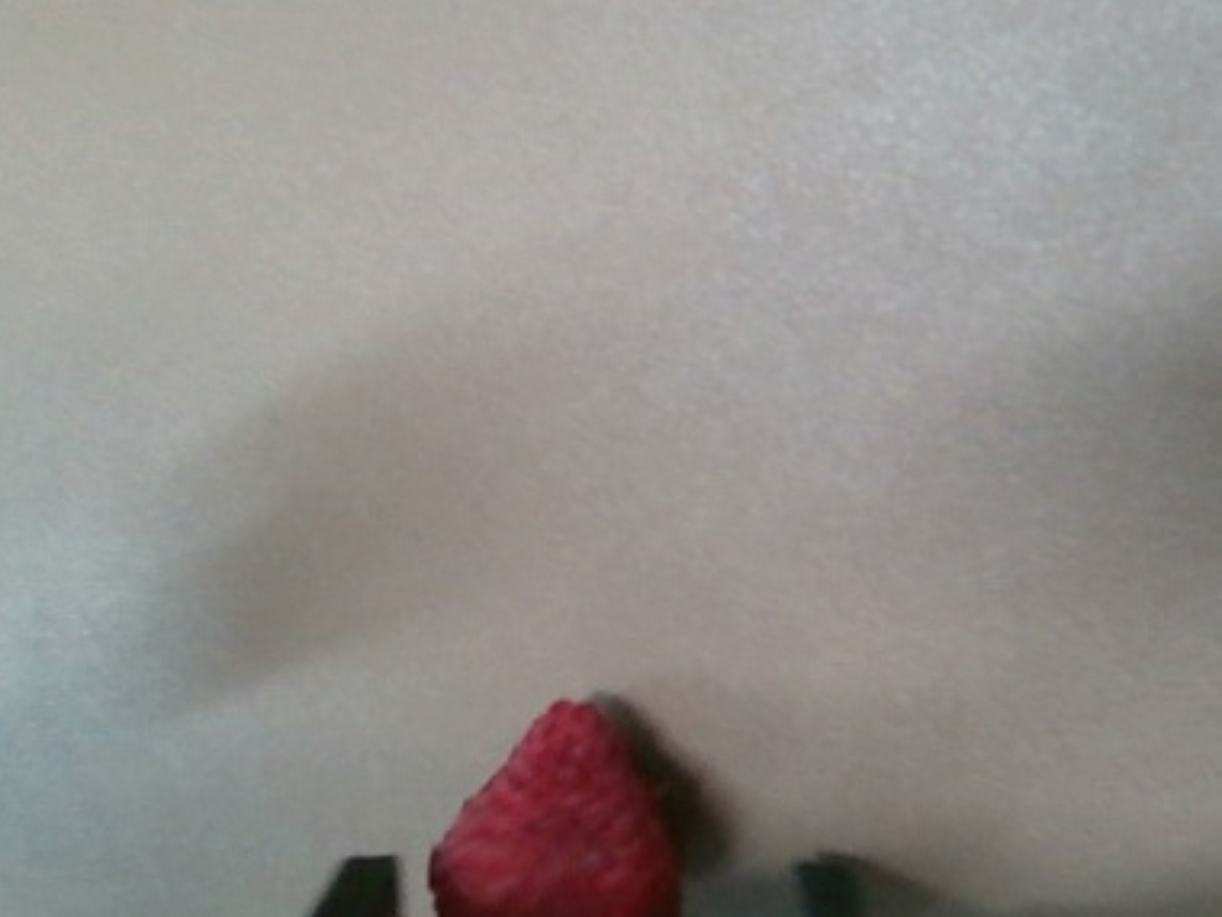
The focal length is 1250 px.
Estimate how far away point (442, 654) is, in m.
0.184
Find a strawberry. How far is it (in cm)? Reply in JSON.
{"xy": [557, 879], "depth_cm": 15.1}
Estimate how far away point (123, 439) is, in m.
0.210
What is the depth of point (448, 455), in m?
0.176
